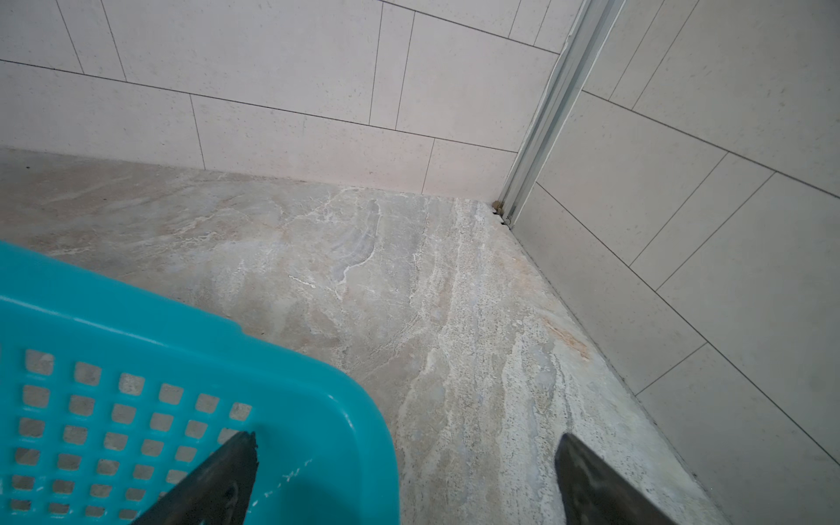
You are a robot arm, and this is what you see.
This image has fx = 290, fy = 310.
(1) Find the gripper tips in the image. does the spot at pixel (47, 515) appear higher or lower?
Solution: lower
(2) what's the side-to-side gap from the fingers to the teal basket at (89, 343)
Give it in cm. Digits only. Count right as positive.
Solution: -9.2
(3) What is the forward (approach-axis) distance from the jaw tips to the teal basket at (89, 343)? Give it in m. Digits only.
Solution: 0.009
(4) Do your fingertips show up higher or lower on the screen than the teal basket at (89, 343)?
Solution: lower
